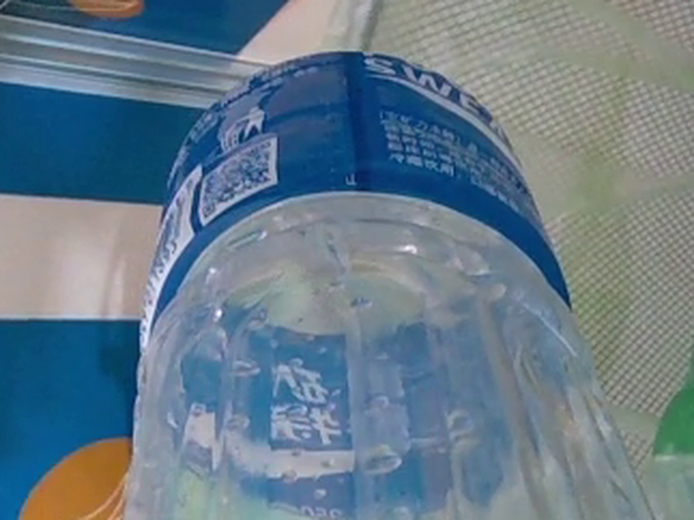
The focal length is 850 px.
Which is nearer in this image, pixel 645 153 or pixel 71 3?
pixel 645 153

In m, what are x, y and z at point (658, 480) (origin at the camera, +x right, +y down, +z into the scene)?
(0.089, 0.063, 0.231)

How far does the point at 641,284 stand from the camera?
323 mm

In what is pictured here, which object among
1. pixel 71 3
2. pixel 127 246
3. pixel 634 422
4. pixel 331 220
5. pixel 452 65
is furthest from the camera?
pixel 127 246

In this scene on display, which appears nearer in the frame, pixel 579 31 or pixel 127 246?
pixel 579 31

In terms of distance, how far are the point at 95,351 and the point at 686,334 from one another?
1.851ft

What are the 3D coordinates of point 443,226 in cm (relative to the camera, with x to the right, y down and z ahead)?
(1.2, -0.4, 10.2)

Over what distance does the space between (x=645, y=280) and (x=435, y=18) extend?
136 mm

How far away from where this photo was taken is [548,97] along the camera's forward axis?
284 mm

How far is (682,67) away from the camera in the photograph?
0.289 metres

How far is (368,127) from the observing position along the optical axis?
0.109 metres

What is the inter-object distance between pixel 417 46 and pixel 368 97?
0.157 metres

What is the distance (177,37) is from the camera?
0.786 meters

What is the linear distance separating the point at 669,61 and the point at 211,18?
0.531 metres

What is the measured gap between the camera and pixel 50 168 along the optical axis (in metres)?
0.768

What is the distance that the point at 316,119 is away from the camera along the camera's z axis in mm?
111

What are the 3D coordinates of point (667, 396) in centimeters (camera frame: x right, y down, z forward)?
(12.4, 5.3, 31.6)

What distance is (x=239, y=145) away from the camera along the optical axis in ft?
0.374

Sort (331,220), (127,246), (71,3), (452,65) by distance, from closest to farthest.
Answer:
1. (331,220)
2. (452,65)
3. (71,3)
4. (127,246)

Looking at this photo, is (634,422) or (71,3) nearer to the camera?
(634,422)

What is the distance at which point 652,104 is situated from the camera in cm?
29.6

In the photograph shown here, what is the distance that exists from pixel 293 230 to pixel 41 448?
69.7 centimetres

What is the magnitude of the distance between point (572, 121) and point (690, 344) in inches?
4.17
